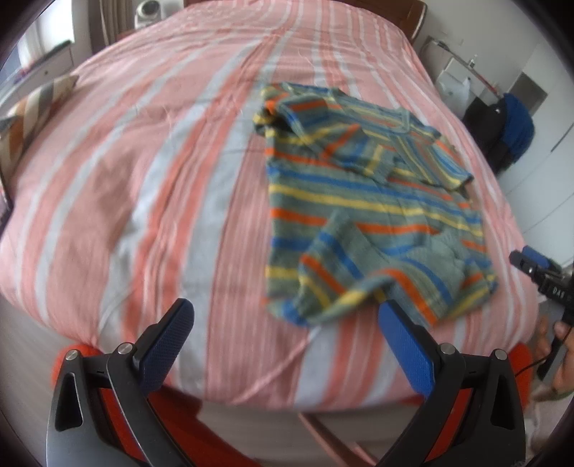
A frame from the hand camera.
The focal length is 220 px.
**Question:** Point to a pink-striped bed, then give the depth in meters.
**Answer:** (150,172), 0.233 m

**Question:** Point to the small striped knit sweater, then give the depth in meters.
**Answer:** (362,208), 0.239 m

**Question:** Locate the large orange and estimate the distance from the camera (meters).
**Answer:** not in this picture

